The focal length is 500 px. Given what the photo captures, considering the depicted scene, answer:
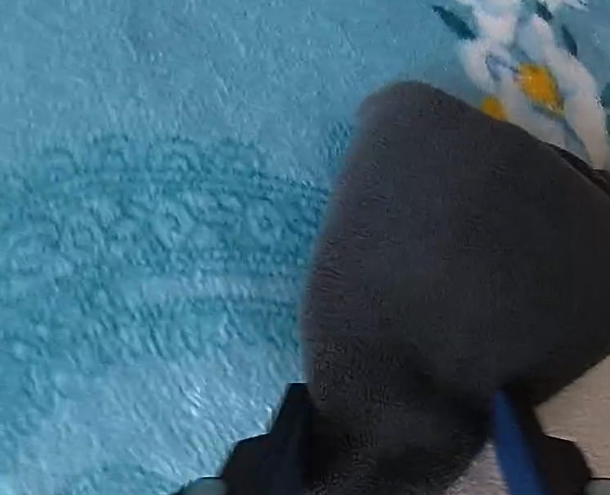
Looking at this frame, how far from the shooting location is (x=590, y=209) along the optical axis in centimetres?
12.1

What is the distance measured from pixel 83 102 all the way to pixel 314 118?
7.1 cm

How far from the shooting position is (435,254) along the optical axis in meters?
0.116

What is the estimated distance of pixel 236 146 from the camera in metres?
0.143

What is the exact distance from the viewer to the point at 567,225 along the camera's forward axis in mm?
119

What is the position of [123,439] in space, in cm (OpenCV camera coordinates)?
(-5.3, 5.3, 12.7)

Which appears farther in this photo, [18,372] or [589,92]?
[589,92]

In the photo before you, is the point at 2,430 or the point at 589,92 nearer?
the point at 2,430

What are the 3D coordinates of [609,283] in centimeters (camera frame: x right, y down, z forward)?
(8.2, 1.0, 11.7)

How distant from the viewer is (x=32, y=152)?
125 mm

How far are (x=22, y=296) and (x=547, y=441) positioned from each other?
13.3 cm

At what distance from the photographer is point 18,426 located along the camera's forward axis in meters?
0.116

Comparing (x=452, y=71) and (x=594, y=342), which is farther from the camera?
(x=452, y=71)

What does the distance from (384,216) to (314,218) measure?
32mm

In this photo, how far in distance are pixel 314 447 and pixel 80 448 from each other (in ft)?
0.226

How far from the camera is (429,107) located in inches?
5.07

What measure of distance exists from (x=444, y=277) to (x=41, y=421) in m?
0.115

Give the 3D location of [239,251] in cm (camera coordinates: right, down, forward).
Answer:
(-1.9, 0.1, 14.3)

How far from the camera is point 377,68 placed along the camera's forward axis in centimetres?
15.6

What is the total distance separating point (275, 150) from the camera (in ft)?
0.480

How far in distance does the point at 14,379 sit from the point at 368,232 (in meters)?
0.104
